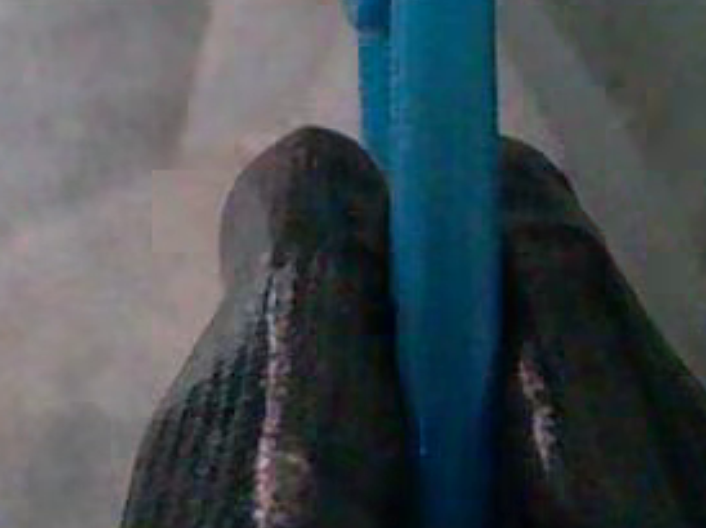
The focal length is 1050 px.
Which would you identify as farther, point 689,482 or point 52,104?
point 52,104

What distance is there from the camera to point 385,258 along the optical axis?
0.072m

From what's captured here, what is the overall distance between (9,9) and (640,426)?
3.050 feet

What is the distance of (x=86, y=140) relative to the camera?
843 millimetres

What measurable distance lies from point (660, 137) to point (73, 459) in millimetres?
456

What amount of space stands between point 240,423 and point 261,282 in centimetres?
1.1

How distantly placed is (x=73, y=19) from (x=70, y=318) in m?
0.281

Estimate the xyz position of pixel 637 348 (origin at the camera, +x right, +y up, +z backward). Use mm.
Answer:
(17, -5, -66)

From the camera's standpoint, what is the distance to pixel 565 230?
7.2 centimetres

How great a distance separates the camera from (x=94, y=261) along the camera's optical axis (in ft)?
2.622

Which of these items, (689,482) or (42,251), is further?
(42,251)

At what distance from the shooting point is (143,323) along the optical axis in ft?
2.545

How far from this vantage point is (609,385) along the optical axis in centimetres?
6.3

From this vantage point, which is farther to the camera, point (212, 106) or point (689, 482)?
point (212, 106)

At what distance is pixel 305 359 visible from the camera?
0.063 meters

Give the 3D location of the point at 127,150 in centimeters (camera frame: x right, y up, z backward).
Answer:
(-18.3, 9.0, -83.7)

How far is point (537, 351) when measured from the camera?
6.5cm

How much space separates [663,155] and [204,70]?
46.7 cm

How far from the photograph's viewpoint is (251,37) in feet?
2.877

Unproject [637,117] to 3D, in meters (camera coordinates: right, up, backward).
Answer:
(0.142, 0.073, -0.519)
